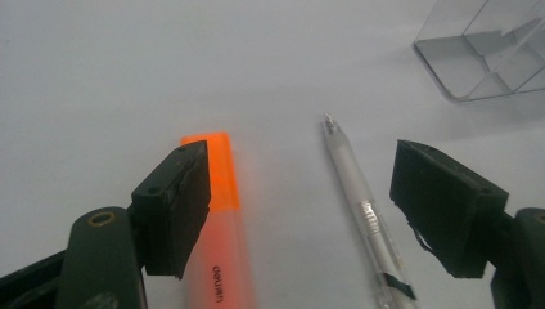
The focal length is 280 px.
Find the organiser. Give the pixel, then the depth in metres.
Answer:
(474,58), 0.191 metres

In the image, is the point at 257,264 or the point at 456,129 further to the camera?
the point at 456,129

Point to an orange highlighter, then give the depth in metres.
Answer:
(219,193), 0.122 metres

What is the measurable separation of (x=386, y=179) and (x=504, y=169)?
2.70 inches

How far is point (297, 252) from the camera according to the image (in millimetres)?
126

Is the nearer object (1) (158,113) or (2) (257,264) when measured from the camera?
(2) (257,264)

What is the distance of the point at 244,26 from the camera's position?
0.203m

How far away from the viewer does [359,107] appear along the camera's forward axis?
0.170 meters

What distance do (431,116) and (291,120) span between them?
86 mm

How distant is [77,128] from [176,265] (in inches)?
4.96

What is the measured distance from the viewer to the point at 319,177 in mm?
145

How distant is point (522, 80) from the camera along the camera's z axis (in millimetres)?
166

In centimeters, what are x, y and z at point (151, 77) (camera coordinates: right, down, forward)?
(-7.6, -4.8, 17.4)

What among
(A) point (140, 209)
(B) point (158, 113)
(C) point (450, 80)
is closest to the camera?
(A) point (140, 209)

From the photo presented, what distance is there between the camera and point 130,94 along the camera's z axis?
0.546 feet

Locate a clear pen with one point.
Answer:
[361, 209]

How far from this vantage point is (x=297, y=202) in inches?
5.42

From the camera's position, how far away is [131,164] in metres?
0.144

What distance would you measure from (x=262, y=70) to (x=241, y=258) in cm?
12.0

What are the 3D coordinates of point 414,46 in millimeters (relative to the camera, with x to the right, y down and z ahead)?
(103, -78, 201)
